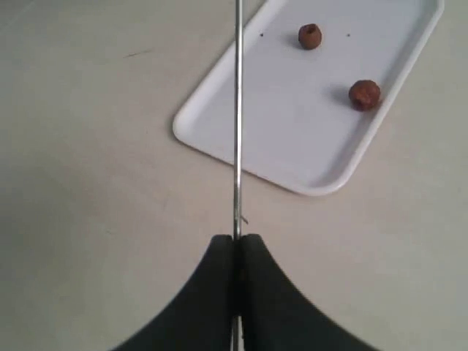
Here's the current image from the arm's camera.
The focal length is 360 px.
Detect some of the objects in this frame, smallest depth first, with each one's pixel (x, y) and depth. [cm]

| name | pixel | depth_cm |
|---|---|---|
| small brown ball | [364, 95] | 31.5 |
| white plastic tray | [303, 134] | 33.6 |
| small brown ball | [310, 36] | 37.7 |

